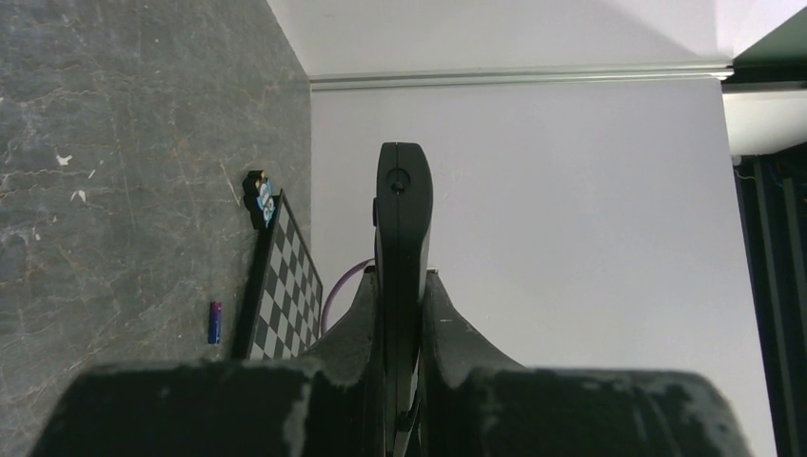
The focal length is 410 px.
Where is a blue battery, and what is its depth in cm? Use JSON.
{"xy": [214, 328], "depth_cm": 42.8}
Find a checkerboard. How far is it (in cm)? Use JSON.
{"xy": [289, 307], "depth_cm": 63.1}
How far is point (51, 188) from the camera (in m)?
0.248
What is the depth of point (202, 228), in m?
0.422
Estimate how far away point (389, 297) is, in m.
0.105
